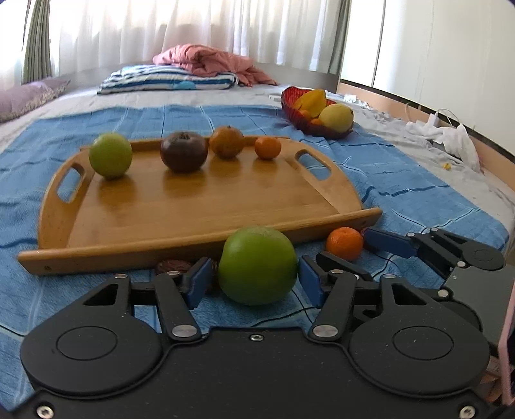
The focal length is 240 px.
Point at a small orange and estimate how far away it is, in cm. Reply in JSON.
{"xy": [267, 147], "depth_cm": 36.3}
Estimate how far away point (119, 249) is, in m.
0.161
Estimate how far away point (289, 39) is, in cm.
149.9
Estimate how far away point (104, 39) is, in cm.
108.4
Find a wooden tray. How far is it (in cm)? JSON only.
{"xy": [205, 206], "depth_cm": 25.5}
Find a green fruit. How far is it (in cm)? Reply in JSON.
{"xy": [110, 155], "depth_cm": 25.0}
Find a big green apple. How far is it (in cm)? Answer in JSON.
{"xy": [258, 265], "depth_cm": 15.0}
